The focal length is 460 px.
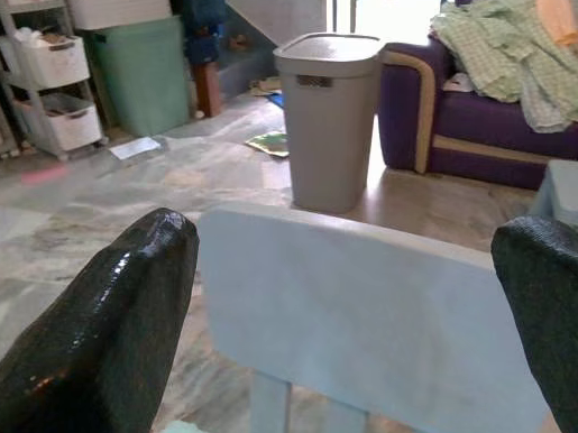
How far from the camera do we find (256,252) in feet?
1.451

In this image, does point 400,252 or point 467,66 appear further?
point 467,66

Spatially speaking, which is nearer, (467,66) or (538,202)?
(538,202)

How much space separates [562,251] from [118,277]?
74 mm

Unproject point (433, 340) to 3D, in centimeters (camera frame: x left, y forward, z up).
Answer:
(-12.5, 38.8, -10.7)

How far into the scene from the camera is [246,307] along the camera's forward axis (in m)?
0.478

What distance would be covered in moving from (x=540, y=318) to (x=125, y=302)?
7.2 centimetres

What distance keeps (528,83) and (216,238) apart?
141.3 cm

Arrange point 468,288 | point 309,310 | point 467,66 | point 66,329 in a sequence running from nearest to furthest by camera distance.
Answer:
point 66,329 < point 468,288 < point 309,310 < point 467,66

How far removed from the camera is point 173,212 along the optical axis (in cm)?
10.1

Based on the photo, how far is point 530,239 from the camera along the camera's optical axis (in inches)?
3.39

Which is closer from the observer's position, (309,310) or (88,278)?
(88,278)

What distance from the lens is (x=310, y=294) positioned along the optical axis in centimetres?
43.1

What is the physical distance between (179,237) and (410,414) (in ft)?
1.340

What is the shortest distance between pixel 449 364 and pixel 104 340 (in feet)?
1.257

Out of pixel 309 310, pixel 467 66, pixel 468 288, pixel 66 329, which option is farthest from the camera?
pixel 467 66

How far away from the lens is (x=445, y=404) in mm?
409

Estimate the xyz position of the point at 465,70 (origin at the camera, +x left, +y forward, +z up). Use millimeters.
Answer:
(-630, 1578, 521)

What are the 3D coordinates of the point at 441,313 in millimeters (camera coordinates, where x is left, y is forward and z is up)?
(-127, 374, -81)

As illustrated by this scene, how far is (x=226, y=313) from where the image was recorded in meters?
0.494

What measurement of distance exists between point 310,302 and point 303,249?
56 mm

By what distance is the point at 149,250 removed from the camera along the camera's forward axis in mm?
81

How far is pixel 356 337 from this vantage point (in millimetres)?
425
